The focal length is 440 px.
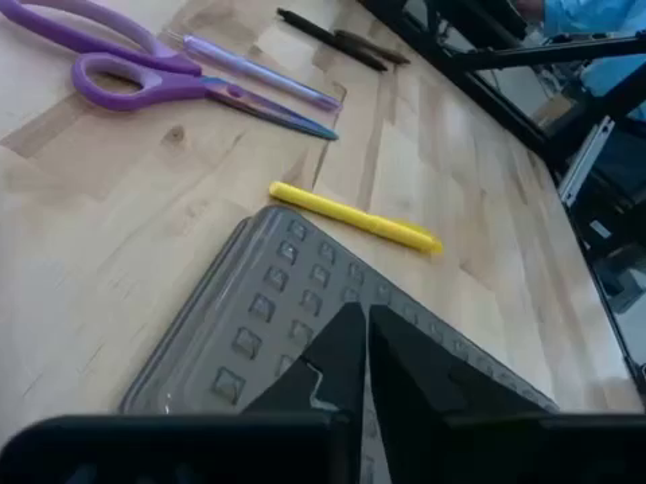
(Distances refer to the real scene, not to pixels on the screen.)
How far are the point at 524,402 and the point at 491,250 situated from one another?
1.143 feet

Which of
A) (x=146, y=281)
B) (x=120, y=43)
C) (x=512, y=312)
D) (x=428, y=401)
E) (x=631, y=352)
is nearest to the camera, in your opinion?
(x=428, y=401)

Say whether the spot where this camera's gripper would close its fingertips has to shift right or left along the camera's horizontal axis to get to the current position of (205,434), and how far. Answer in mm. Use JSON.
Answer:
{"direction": "left", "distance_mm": 20}

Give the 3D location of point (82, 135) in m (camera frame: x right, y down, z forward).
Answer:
(-0.109, -0.049, 0.199)

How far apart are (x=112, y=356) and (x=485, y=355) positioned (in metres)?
0.190

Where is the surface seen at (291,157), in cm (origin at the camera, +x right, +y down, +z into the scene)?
(-2.1, -5.5, 28.5)

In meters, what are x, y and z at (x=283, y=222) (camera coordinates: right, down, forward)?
(-0.017, -0.008, 0.191)

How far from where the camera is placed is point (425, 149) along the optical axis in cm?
43.2

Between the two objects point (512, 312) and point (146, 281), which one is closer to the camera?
point (146, 281)

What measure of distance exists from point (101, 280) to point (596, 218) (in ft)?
2.619

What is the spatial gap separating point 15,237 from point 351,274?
132 mm

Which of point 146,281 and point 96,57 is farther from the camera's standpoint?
point 96,57

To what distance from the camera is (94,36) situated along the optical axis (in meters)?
0.224

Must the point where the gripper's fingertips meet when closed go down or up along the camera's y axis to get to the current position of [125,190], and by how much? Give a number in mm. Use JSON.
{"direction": "up", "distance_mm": 44}

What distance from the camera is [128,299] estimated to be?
0.552ft

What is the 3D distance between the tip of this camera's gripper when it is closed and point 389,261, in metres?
0.178

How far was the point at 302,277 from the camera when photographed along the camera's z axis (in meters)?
0.179

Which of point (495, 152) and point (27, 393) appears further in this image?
point (495, 152)

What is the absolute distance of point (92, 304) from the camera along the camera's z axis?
15.9cm

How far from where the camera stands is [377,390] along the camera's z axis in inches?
3.64

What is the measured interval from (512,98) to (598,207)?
23.6 cm

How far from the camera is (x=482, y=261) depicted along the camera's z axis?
36.2 cm

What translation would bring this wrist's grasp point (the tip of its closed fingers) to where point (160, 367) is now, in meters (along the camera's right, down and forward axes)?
(-0.061, 0.019, 0.026)

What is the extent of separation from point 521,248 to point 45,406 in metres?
0.419

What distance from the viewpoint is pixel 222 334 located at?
0.468 ft

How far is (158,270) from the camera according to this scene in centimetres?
18.3

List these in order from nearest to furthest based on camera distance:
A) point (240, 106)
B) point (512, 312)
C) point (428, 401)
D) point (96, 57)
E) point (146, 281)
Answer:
point (428, 401), point (146, 281), point (96, 57), point (240, 106), point (512, 312)
